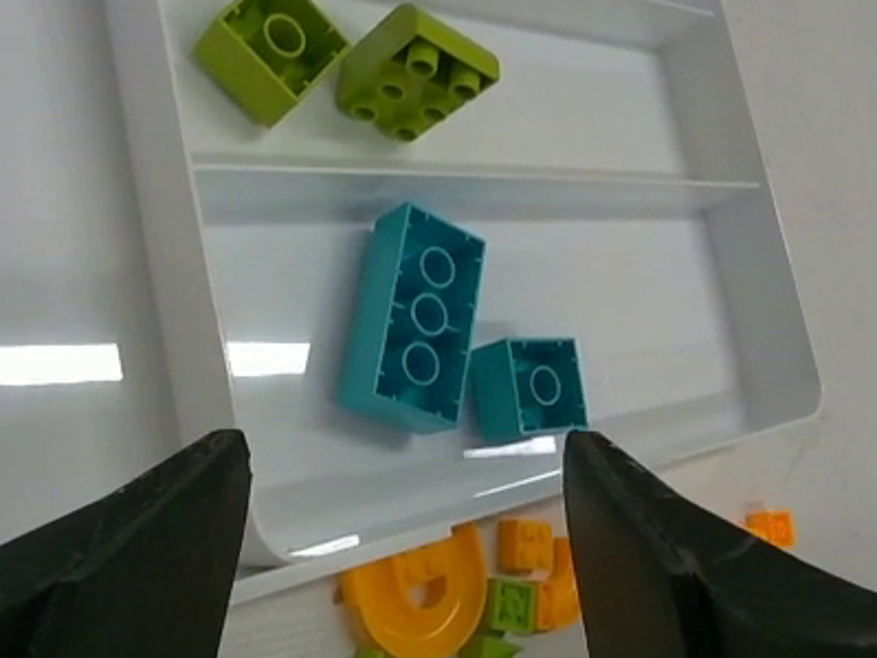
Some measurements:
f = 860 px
After spinning the image a half circle, would the lime square brick at pixel (267,47) lie right or left of centre?
[A] right
[B] left

A

To push the lime square brick at pixel (267,47) aside, should the gripper travel along the left or right part of the frame?
[A] right
[B] left

B

